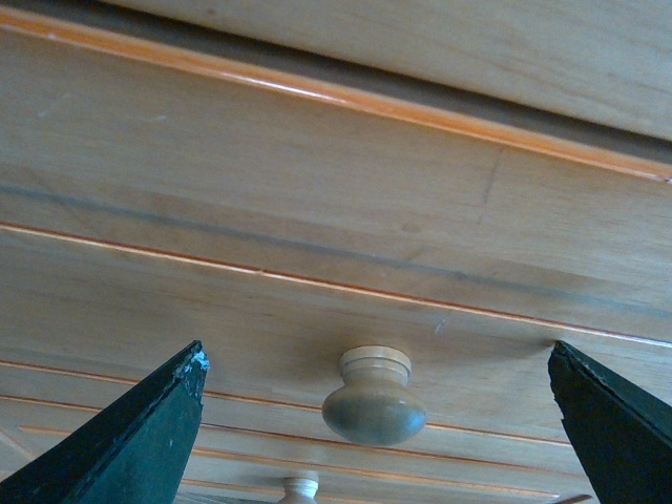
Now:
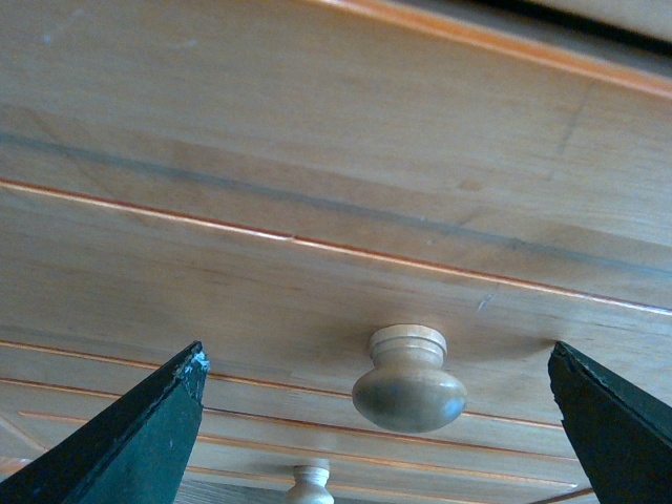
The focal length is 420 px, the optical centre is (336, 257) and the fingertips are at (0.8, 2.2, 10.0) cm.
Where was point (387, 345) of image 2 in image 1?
[354, 365]
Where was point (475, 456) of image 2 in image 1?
[455, 467]
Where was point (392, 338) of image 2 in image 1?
[359, 358]
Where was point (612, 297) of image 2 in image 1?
[555, 321]
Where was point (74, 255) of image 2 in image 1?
[66, 286]
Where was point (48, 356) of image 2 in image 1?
[46, 375]
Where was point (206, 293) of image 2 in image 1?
[188, 319]
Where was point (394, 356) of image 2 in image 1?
[360, 375]
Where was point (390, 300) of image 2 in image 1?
[354, 325]
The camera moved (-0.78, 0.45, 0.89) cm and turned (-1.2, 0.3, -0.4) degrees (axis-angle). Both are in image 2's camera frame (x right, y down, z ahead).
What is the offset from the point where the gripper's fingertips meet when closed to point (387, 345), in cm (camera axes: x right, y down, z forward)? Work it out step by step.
In image 1: (354, 365)
Lens distortion: small
Corrected for the turn = (354, 365) rotated by (1.2, -0.3, 0.4) degrees = (351, 356)
Disparity in x = 351 − 387 = -36 px
Pixels from centre = 351 − 336 = 15 px
Depth = (focal length × move right − pixels from centre × move ahead) ÷ disparity = (420 × (-0.78) − 15 × 0.89) ÷ (-36) = (-327.6 − 13.35) ÷ (-36) = -340.95 ÷ (-36) = 9.5 cm
Right of the camera = (x − centre x) × depth ÷ focal length = (387 − 336) × 9.5 ÷ 420 = 1.2 cm
Down from the camera = (y − centre y) × depth ÷ focal length = (345 − 257) × 9.5 ÷ 420 = 2.0 cm
From the fingertips = (right, down, depth) − fingertips = (1.2, 2.0, 9.5) − (0.8, 2.2, 10.0) = (0.4, -0.2, -0.5) cm
If I closed now, would that point be between the fingertips? yes
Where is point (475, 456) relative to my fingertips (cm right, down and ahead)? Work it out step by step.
In image 1: (455, 467)
Lens distortion: small
Corrected for the turn = (455, 467) rotated by (1.2, -0.3, 0.4) degrees = (450, 457)
Disparity in x = 450 − 475 = -25 px
Pixels from centre = 450 − 336 = 114 px
Depth = (focal length × move right − pixels from centre × move ahead) ÷ disparity = (420 × (-0.78) − 114 × 0.89) ÷ (-25) = (-327.6 − 101.46) ÷ (-25) = -429.06 ÷ (-25) = 17.2 cm
Right of the camera ≈ 5.7 cm
Down from the camera ≈ 8.3 cm
From the fingertips = (right, down, depth) − fingertips = (5.7, 8.3, 17.2) − (0.8, 2.2, 10.0) = (4.9, 6.1, 7.2) cm
If I closed now, would that point be between the fingertips? no
